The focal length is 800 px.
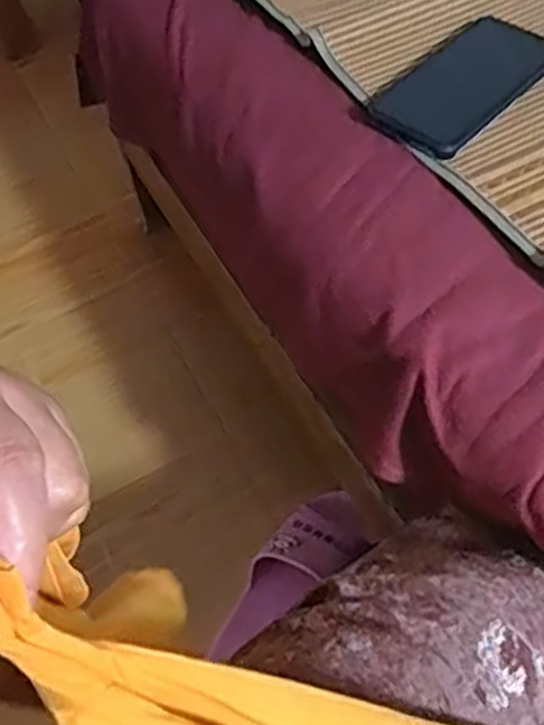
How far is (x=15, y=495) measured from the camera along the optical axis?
0.226 m

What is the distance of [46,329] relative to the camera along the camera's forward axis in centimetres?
109.4

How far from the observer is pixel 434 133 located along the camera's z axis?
563 millimetres

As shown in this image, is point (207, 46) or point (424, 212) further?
point (207, 46)

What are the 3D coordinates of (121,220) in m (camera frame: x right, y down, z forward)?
(-0.222, -0.209, 1.164)

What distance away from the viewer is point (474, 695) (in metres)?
0.422

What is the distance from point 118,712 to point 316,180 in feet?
1.370

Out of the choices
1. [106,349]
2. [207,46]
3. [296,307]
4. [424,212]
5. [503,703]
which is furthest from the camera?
[106,349]

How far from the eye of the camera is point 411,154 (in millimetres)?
567

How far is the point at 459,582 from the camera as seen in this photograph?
17.88 inches

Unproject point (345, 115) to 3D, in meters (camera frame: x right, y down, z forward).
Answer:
(0.056, -0.190, 0.602)

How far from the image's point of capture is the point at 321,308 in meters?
0.559

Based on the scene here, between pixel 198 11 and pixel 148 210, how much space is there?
1.585ft

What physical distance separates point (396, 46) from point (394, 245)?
0.666ft

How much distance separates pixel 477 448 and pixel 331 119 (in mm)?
282

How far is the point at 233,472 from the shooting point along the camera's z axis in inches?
37.78

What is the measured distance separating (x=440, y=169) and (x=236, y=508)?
525mm

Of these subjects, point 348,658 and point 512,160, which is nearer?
point 348,658

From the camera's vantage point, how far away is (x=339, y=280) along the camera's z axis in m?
0.539

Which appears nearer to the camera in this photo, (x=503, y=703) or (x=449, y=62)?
(x=503, y=703)

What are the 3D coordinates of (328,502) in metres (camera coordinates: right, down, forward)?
(0.063, 0.156, 0.899)

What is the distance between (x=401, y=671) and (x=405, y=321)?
0.203m

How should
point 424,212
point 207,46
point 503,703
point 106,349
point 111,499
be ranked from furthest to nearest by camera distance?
point 106,349 > point 111,499 > point 207,46 > point 424,212 > point 503,703
